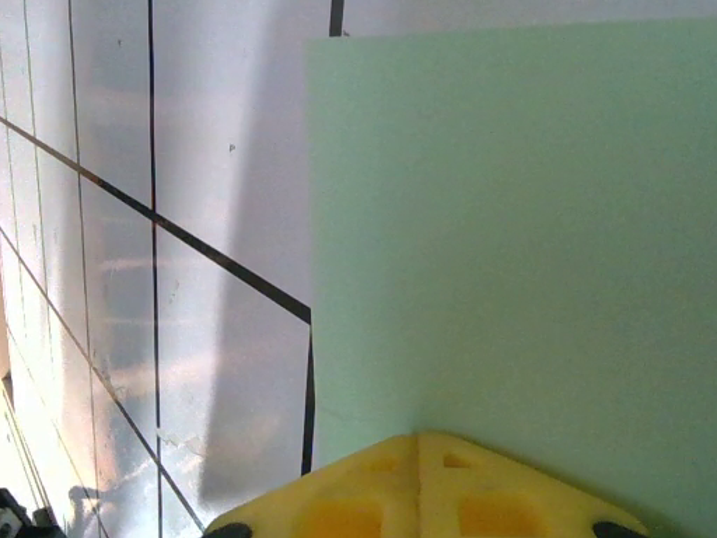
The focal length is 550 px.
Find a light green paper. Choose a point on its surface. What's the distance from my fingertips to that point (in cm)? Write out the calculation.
Where the fingertips would meet: at (417, 465), depth ≈ 9.3 cm
Light green paper: at (584, 227), depth ≈ 6.6 cm
Forward = object depth − fingertip depth = 6.6 − 9.3 = -2.7 cm
Right of the fingertips ≈ 1.9 cm
Down from the fingertips ≈ -3.8 cm
Total distance = √(forward² + right² + down²) = √((-2.7)² + 1.9² + (-3.8)²) = 5.0 cm
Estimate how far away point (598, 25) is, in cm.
6.4
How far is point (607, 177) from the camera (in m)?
0.063
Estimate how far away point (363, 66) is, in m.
0.090
